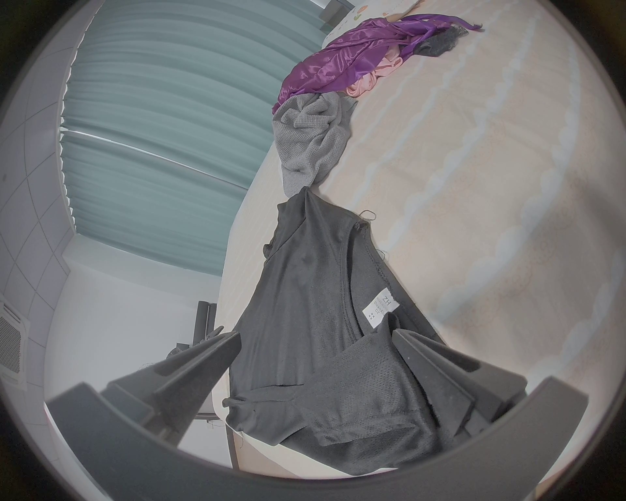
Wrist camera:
<question>Need to know the nearer one: the point at column 392, row 232 or the point at column 189, row 277. Tell me briefly.</question>
<answer>The point at column 392, row 232, I think.</answer>
<question>depth from camera for the point at column 184, row 140
Give it in cm. Answer in a sentence.</question>
<answer>The point at column 184, row 140 sits about 109.2 cm away.</answer>
<question>Which is nearer in depth, the point at column 206, row 190 or the point at column 427, row 125? Tell me briefly.</question>
<answer>Closer: the point at column 427, row 125</answer>
